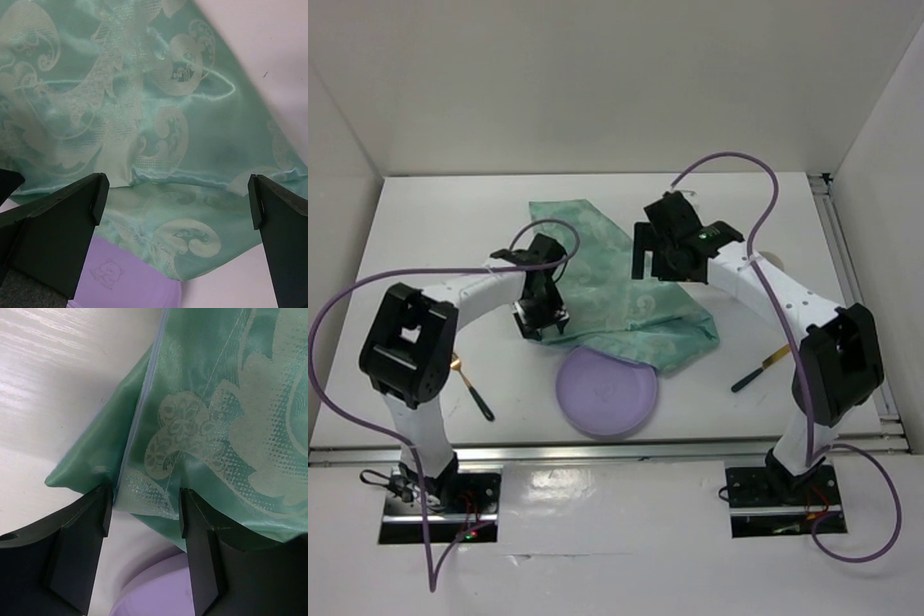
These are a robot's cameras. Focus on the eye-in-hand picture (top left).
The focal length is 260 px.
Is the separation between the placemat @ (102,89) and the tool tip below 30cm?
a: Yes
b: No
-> a: Yes
